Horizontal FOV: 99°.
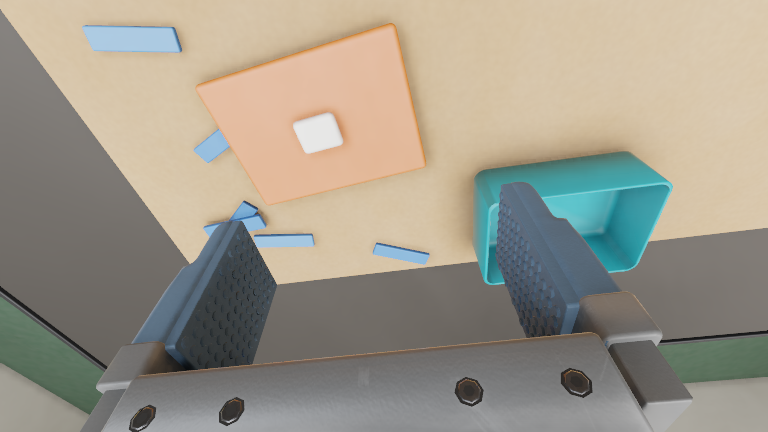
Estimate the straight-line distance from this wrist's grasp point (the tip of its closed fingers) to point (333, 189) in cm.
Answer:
17.7

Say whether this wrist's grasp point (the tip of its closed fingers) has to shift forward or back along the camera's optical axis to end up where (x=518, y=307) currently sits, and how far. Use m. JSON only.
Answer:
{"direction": "back", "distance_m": 0.019}

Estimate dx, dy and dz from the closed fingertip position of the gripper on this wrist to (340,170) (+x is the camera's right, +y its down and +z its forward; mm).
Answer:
(-35, -49, 155)

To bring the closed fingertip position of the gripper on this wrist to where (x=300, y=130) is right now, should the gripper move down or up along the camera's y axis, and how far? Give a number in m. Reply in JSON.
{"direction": "up", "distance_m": 0.076}

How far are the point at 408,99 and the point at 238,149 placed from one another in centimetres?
14.5

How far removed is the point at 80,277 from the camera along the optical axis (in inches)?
15.74

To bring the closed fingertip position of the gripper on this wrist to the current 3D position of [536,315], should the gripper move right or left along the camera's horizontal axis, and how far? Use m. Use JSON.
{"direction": "right", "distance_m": 0.047}

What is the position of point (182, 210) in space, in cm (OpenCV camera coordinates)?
(-20.0, -0.5, 32.7)

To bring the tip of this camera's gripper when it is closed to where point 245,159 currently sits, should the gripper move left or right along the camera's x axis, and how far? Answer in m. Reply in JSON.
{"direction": "left", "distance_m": 0.114}

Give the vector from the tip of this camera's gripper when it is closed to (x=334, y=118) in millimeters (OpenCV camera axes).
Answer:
(-35, -84, 121)

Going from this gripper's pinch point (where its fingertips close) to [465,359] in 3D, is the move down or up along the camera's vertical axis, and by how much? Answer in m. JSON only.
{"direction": "down", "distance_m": 0.017}

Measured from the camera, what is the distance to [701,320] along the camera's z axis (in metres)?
0.468

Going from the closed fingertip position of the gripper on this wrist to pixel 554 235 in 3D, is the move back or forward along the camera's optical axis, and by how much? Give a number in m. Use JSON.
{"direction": "back", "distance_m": 0.041}

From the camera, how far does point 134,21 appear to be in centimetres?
22.7

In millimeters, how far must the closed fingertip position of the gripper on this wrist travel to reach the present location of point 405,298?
317

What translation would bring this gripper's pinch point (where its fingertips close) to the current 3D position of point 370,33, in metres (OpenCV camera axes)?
(-0.006, -0.133, 0.091)

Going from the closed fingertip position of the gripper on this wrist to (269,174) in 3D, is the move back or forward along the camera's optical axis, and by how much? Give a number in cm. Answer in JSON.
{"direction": "forward", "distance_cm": 15.7}

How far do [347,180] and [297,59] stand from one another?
0.104m

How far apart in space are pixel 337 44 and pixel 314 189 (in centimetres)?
12.2

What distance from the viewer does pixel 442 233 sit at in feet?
1.146
